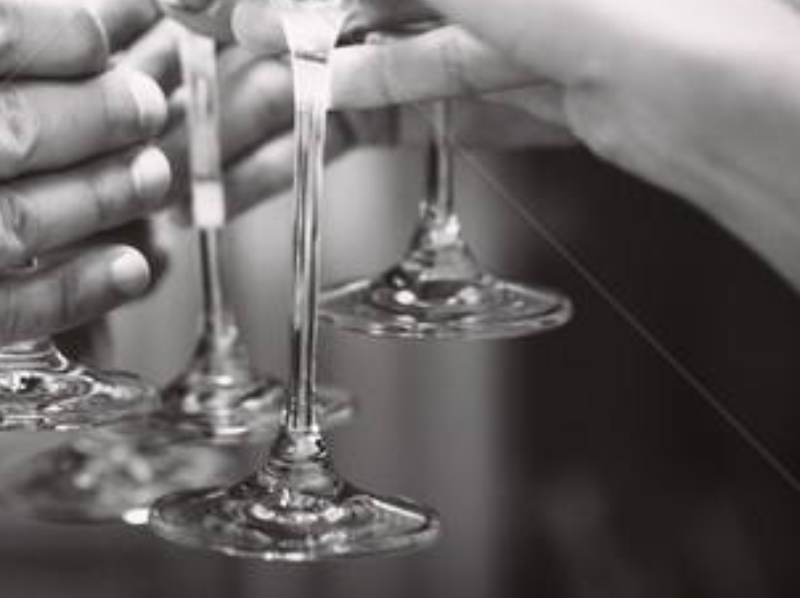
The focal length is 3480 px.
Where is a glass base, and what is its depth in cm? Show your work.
Location: (292, 519)
Edges: (149, 514), (441, 527)
Span in pixels = √((441 - 149)² + (527 - 514)²) = 292 px
True span ≈ 6.3 cm
Depth = focal length × true span / span in pixels = 3480 × 6.3 / 292 = 75.1 cm
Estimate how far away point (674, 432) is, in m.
0.830
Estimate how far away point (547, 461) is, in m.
0.811
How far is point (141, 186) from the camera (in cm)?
82.9
